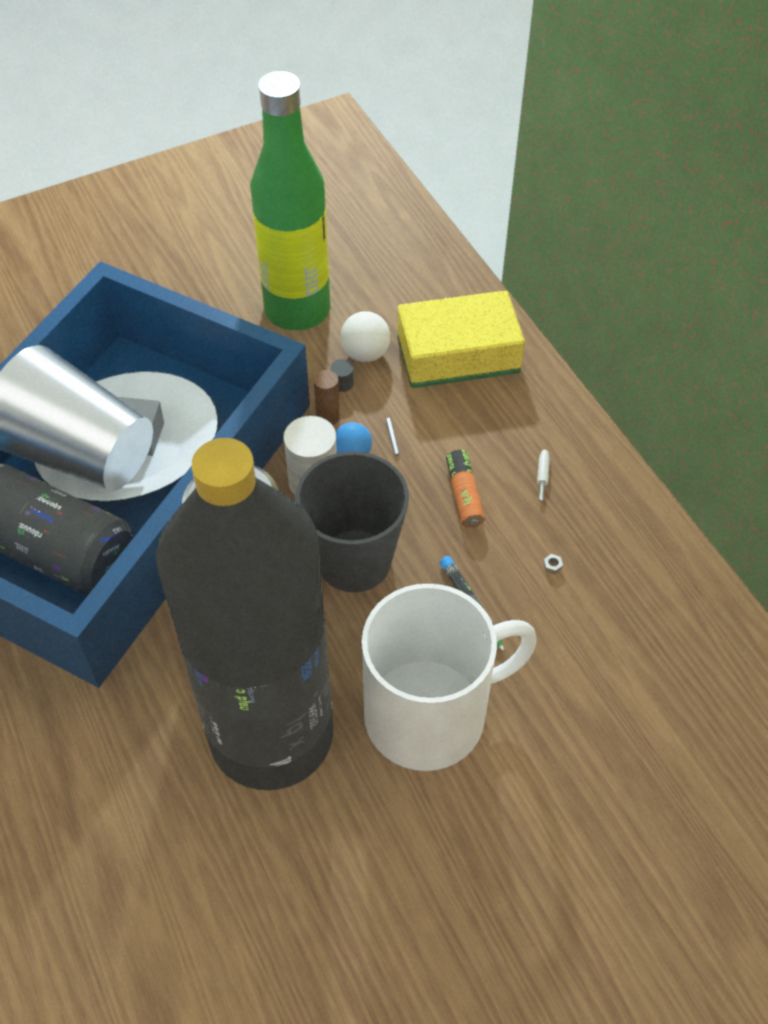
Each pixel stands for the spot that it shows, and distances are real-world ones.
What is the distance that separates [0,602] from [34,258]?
42.0 cm

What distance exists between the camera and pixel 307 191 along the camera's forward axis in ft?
3.08

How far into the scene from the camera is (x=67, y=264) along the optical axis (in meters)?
1.10

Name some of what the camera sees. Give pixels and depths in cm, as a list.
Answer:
- ball (353, 438): 94.5 cm
- cap (344, 374): 99.7 cm

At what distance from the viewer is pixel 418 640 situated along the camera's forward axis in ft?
2.74

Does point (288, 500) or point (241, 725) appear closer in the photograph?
point (288, 500)

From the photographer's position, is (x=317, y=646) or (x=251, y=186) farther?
(x=251, y=186)

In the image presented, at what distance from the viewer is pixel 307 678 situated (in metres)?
0.71

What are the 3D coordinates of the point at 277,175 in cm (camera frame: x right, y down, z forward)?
(-8.3, -26.2, 92.5)

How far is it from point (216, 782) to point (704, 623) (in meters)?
0.38

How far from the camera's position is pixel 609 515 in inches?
37.01

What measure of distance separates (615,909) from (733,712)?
0.558ft

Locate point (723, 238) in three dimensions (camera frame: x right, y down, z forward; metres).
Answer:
(0.327, -0.264, 1.146)

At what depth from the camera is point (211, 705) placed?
0.72 m

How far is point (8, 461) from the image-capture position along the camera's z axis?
0.97 m

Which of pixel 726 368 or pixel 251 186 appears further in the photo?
pixel 726 368

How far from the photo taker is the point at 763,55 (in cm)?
100.0

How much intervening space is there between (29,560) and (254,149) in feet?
1.75
